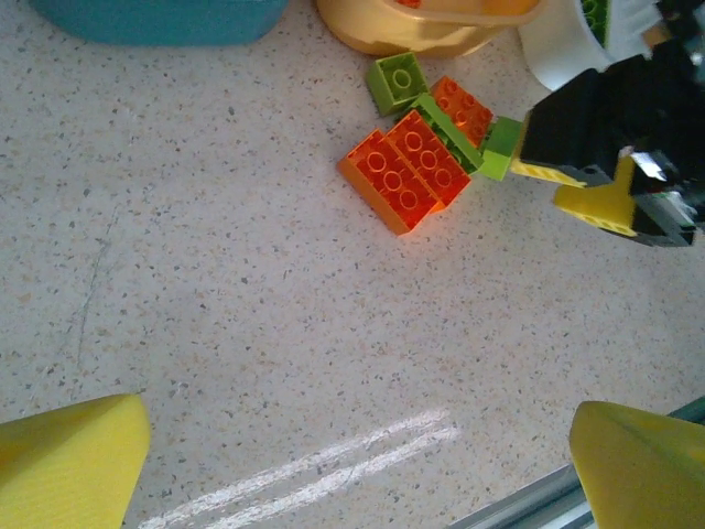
object length the small orange plastic brick at pixel (468,115) ... 49 millimetres
required jaw opening for the green brick at pixel (394,79) ... 38 millimetres
the small orange plastic brick at pixel (468,115) camera depth ... 306 millimetres
the green brick at pixel (394,79) z distance from camera ... 286 millimetres
the dark teal tub depth from viewpoint ... 212 millimetres
